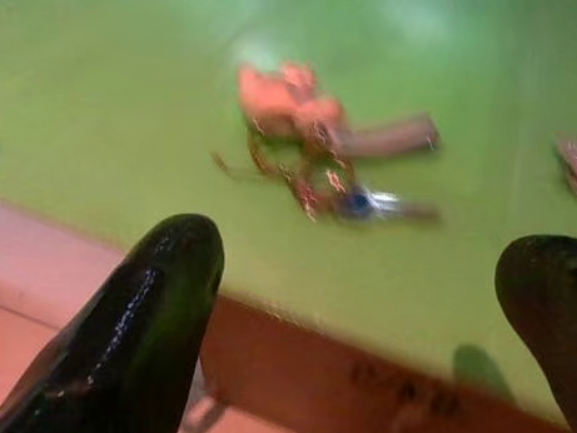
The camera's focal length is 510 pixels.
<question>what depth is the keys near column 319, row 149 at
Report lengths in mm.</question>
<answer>About 208 millimeters.</answer>
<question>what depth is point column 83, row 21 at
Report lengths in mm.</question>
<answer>About 282 millimeters.</answer>
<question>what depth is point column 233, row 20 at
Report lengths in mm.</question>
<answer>About 291 millimeters.</answer>
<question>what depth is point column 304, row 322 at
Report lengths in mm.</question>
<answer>About 160 millimeters.</answer>
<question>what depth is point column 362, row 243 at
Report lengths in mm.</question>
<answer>About 182 millimeters.</answer>
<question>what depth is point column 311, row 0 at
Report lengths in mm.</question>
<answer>About 315 millimeters.</answer>
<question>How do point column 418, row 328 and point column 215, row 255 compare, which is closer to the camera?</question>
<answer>Point column 215, row 255.</answer>
